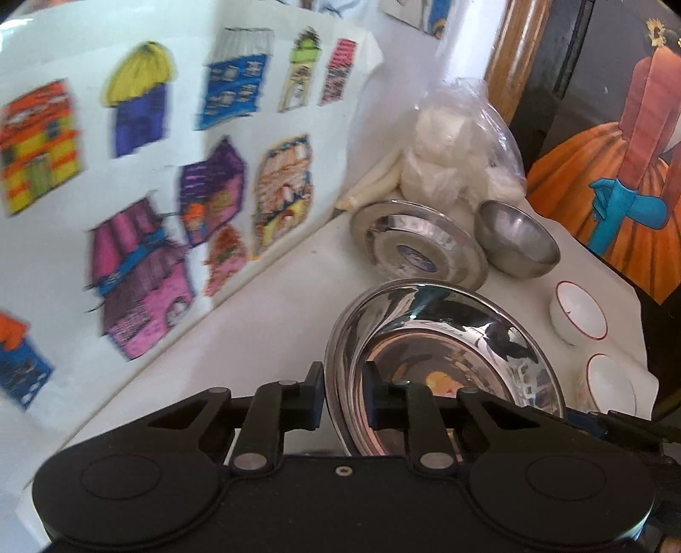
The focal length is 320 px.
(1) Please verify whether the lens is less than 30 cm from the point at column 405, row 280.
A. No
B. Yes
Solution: B
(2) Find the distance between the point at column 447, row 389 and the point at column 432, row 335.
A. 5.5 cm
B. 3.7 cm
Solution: B
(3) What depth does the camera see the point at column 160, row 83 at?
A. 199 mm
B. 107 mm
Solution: B
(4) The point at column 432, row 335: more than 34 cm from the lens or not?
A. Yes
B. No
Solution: B
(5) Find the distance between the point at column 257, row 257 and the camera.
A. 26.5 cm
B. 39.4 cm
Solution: A
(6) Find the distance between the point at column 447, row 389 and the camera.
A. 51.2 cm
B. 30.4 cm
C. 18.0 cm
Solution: C
